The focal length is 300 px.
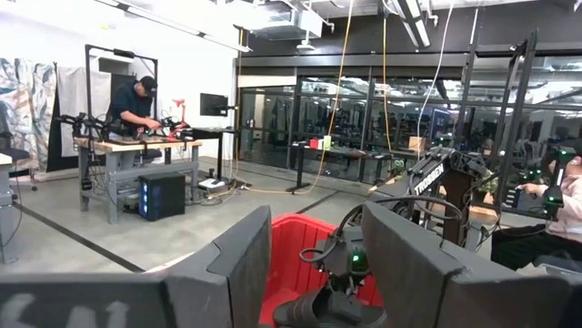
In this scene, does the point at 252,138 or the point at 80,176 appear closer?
the point at 80,176

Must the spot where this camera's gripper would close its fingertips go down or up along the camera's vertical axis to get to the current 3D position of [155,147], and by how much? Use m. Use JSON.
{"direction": "up", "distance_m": 0.238}

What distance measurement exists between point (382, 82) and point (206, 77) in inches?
120.20

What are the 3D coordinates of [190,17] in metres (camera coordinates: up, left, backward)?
(2.311, 1.591, -4.542)

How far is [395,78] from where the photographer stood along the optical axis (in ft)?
14.88

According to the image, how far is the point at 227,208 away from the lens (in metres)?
3.87

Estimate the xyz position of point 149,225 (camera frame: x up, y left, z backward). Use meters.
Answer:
(-0.639, 1.556, -3.179)

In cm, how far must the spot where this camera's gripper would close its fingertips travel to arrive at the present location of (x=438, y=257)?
5.0

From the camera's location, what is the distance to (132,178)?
10.682 ft

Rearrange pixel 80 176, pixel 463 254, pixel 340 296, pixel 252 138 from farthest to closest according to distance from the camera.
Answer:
pixel 252 138
pixel 80 176
pixel 340 296
pixel 463 254

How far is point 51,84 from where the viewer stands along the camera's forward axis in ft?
14.52

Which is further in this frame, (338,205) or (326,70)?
(326,70)

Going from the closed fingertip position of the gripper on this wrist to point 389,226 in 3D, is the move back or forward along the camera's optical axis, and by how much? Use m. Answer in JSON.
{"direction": "back", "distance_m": 0.027}

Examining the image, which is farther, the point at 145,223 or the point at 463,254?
the point at 145,223

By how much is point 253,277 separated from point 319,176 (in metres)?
5.30

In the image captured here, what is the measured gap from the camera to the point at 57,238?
2.72 meters

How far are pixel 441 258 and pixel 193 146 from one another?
4.08 m

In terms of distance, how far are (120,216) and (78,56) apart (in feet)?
9.60

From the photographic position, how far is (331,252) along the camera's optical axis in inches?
20.01

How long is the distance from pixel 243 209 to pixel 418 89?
3101 mm

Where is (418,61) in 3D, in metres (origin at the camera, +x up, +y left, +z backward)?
(1.551, -1.862, -4.322)

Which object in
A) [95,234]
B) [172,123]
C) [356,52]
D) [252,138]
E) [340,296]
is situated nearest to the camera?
[340,296]

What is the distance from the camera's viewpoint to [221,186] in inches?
171.10

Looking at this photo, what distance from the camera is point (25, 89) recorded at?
13.904ft

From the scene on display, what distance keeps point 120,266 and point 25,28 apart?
4.04 metres

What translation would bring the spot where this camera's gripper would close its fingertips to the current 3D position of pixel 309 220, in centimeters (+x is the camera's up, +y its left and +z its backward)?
(-11.5, -3.2, -63.2)

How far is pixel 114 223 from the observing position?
3131 millimetres
